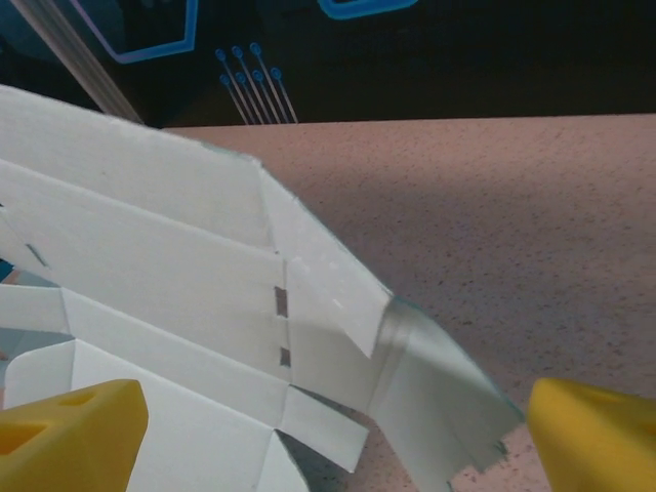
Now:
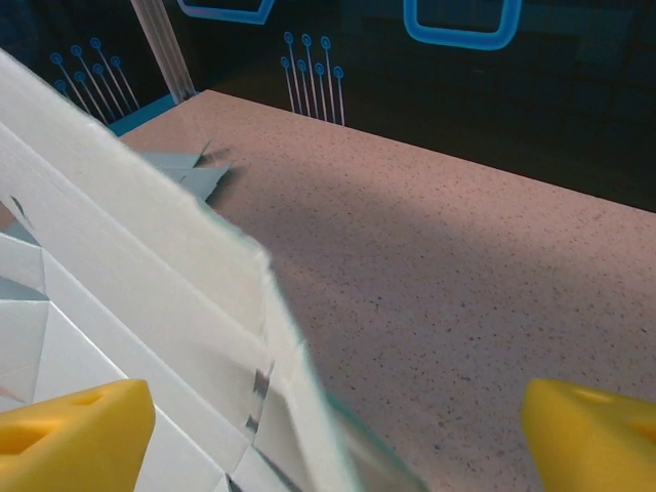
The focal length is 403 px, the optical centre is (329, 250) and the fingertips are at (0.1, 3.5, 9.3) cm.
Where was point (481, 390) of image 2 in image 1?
[484, 329]
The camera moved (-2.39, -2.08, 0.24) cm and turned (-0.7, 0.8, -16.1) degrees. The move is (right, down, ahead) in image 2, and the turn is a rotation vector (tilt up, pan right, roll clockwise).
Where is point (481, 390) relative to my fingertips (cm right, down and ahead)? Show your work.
Match in image 1: (484, 329)
Lens distortion: small
With the camera's turn undone = (484, 329) rotated by (0.7, -0.8, 16.1) degrees = (450, 362)
Disparity in x = 450 - 481 = -31 px
Pixels from centre = 450 - 329 = 121 px
Depth = (focal length · move right - pixels from centre · move ahead) / disparity = (403 · (-2.39) - 121 · 0.24) / (-31) = (-963.17 - 29.04) / (-31) = -992.21 / (-31) = 32.0 cm
Right of the camera ≈ 12.2 cm
Down from the camera ≈ 11.2 cm
From the fingertips = (right, down, depth) - fingertips = (12.2, 11.2, 32.0) - (0.1, 3.5, 9.3) = (12.1, 7.7, 22.7) cm
Between the fingers? no
